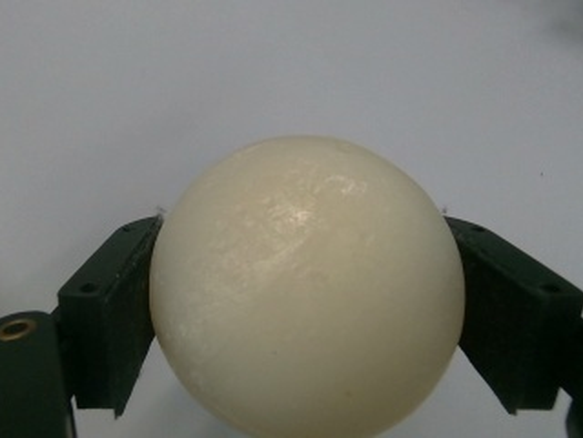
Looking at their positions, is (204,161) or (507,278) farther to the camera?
(204,161)

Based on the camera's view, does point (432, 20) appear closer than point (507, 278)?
No

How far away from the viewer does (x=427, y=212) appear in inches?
3.27

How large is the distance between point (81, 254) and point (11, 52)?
146 mm

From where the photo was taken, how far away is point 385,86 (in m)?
0.232

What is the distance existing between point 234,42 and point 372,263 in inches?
8.19

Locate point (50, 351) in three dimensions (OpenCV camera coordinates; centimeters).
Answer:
(-3.7, 2.0, 5.7)

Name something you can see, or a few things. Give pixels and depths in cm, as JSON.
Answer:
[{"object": "ball", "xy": [306, 289], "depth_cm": 7.0}]

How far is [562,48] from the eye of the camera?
25.9 cm

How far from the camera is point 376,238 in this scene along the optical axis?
74 mm

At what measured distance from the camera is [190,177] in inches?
7.72

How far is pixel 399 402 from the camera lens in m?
0.073

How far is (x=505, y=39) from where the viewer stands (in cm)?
25.9

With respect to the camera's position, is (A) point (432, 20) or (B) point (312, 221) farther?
(A) point (432, 20)

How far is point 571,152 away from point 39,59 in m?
0.305

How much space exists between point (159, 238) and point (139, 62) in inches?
7.23

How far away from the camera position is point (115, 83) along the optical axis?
0.717ft

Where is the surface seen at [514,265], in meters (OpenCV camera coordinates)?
(0.042, 0.009, 0.079)
